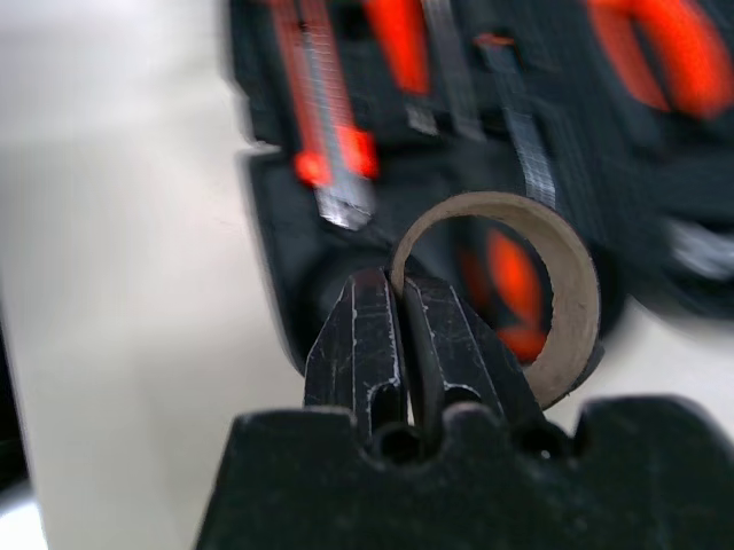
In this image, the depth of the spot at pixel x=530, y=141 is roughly 18.5 centimetres.
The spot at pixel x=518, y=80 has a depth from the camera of 18.9 centimetres.
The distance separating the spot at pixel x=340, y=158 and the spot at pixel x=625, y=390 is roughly 14.7 centimetres.
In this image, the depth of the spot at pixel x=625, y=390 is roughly 17.9 centimetres.
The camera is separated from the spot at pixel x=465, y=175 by 18.1 centimetres.
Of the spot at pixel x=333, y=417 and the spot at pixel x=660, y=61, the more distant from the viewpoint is the spot at pixel x=660, y=61.
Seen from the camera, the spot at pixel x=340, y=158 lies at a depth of 18.1 centimetres.
